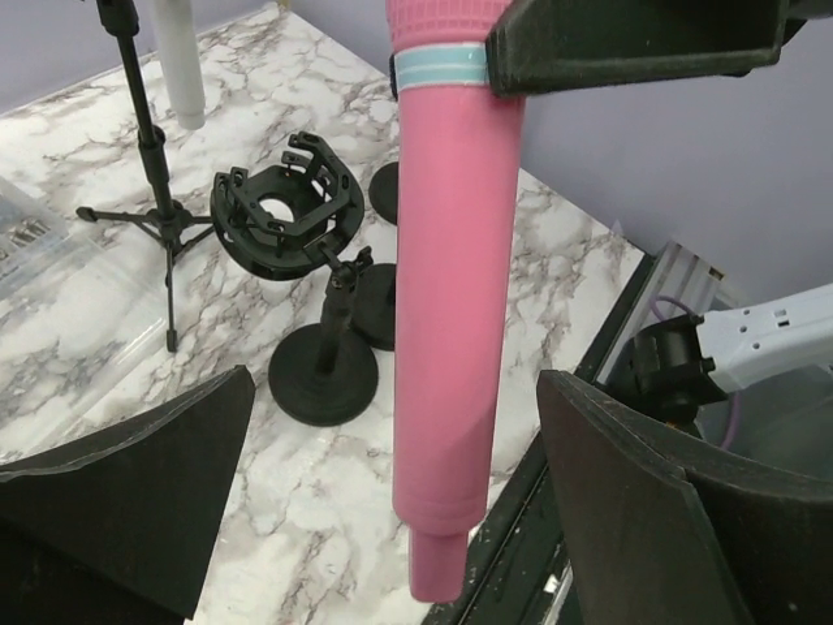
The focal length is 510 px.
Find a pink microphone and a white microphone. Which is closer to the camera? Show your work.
Pink microphone: at (461, 133), depth ~ 12.5 cm
White microphone: at (175, 42), depth ~ 41.6 cm
Comparison: 12.5 < 41.6
Closer: pink microphone
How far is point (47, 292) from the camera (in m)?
0.49
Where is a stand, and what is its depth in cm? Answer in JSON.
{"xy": [169, 218], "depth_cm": 48.8}
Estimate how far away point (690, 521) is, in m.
0.07
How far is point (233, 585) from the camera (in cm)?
41.0
